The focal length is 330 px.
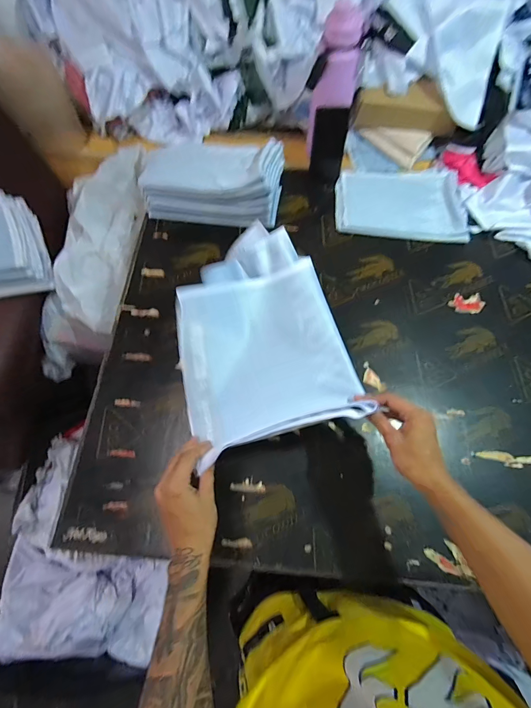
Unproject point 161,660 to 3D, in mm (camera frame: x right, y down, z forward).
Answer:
(-109, 322, 350)

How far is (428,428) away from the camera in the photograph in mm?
438

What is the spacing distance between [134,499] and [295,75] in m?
0.99

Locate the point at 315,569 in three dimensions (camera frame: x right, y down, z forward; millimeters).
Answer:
(78, 339, 526)

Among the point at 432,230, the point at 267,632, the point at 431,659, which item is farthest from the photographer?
the point at 432,230

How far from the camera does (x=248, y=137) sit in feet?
2.83

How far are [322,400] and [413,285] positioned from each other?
38.3cm

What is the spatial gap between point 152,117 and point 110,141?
137 millimetres

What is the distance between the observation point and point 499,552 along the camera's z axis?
1.152 ft

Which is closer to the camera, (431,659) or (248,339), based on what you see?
(431,659)

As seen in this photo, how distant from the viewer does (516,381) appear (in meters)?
0.66

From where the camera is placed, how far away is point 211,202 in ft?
2.38

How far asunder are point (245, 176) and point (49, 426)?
0.91m

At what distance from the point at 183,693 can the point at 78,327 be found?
78.8cm

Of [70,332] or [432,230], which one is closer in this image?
[432,230]

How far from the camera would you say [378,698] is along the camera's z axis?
26.3 cm

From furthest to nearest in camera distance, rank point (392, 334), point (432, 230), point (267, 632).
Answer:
point (432, 230) > point (392, 334) > point (267, 632)

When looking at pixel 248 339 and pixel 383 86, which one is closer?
pixel 248 339

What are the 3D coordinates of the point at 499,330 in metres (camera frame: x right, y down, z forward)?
(0.488, -0.048, 0.694)

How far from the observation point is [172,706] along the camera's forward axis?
0.32 meters

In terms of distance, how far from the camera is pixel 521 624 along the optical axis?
0.32 m

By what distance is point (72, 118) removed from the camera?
2.794 ft

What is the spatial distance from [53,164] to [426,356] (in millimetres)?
1040
